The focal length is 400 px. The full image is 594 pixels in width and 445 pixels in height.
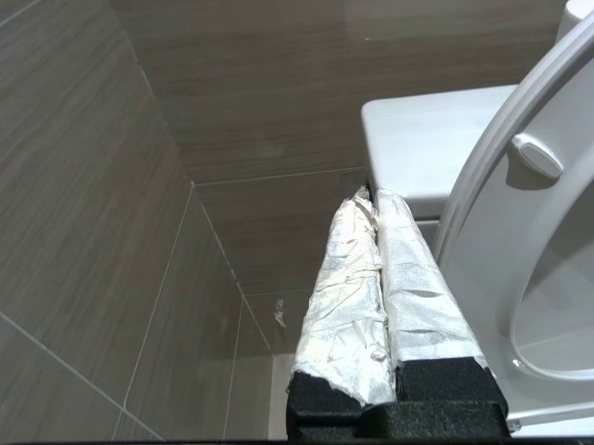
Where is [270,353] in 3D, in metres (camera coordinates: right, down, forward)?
(-0.069, 0.348, 1.060)

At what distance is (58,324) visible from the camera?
0.345 metres

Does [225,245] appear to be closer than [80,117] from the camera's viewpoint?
No

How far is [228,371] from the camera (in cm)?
74.9

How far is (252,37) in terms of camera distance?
0.505 m

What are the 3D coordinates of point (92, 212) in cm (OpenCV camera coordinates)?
(-19.7, -0.9, 40.7)

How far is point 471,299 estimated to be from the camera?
0.354m

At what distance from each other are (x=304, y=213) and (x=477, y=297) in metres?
0.399

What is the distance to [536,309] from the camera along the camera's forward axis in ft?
1.266

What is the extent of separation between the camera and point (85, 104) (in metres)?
0.412

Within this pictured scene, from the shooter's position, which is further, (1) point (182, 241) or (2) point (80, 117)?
(1) point (182, 241)

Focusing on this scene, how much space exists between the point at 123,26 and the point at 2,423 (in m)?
0.429

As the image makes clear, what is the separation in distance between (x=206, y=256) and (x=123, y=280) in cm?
25.9

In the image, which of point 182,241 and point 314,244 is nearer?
point 182,241

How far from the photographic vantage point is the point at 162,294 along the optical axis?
534 mm

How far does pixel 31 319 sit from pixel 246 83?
0.372 meters

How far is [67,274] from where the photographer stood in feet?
1.191
